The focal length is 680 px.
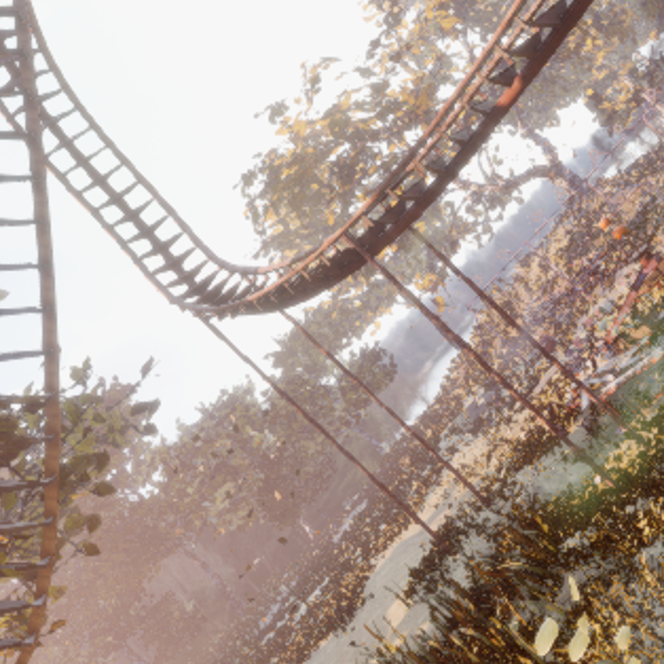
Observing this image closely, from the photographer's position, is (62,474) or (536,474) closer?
(62,474)

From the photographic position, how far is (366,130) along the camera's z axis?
158 ft

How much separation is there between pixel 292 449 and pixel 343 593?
31.4 metres

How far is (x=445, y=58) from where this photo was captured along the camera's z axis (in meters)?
54.7

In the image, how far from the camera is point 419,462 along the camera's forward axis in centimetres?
4774

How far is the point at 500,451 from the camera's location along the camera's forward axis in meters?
30.0

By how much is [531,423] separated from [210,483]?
46.9 meters

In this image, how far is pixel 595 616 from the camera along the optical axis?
1008 centimetres

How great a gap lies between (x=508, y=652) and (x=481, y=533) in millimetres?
9188

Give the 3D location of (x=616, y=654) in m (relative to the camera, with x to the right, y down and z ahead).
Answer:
(4.03, 4.51, 9.23)

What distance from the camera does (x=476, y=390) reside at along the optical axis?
50.2m

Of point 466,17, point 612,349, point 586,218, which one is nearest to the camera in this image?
point 612,349

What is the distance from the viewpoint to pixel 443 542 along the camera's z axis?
22.6 meters

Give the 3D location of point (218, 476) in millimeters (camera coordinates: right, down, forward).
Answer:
(-10062, 13849, 70954)

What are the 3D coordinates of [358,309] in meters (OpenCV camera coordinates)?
(3.60, -2.65, 75.80)

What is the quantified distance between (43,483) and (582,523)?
11.3 m

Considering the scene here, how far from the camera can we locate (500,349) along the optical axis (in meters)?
57.2

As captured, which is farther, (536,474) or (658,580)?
(536,474)

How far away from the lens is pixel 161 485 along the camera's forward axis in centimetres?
6877

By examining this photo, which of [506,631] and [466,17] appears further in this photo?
[466,17]

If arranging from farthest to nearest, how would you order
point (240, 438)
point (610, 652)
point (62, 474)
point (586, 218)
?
point (240, 438) > point (586, 218) > point (62, 474) > point (610, 652)

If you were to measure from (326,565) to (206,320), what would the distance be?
98.8ft

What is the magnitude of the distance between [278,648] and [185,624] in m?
37.7
